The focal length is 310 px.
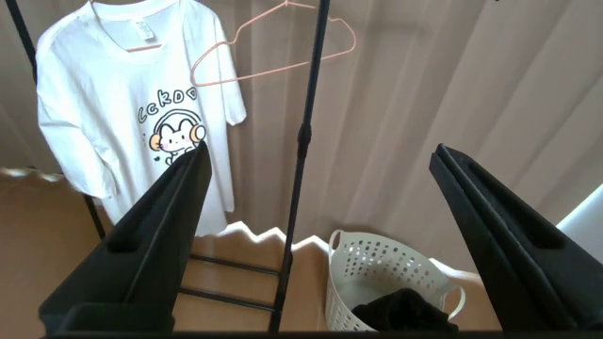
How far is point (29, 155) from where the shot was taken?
150.2cm

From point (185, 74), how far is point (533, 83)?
36.69 inches

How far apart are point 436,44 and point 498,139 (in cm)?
38.8

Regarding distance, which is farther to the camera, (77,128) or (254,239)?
(254,239)

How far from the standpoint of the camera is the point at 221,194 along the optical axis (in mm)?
1084

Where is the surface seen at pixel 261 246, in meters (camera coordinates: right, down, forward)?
(-0.177, 0.372, 1.477)

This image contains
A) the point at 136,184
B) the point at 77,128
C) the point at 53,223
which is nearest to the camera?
the point at 77,128

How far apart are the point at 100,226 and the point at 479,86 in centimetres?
145.7

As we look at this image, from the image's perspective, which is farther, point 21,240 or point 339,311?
point 21,240

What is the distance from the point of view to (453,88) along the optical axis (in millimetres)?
866

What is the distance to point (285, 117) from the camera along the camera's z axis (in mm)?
1076

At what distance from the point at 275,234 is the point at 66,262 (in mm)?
919

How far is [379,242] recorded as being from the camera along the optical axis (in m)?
1.20

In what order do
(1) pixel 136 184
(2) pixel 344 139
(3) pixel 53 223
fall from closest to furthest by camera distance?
1. (1) pixel 136 184
2. (2) pixel 344 139
3. (3) pixel 53 223

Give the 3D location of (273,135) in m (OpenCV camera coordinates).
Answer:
(-0.091, -0.131, 1.141)

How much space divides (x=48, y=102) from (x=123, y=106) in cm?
14.5

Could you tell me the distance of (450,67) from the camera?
0.83 meters

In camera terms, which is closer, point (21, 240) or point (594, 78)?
point (594, 78)

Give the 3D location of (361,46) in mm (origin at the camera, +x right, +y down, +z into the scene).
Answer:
(178, -346, 845)

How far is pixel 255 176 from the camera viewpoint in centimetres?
128.1

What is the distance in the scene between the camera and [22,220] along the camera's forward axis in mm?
1426

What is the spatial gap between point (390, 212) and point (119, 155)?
0.99m

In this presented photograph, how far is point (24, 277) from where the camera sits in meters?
1.22
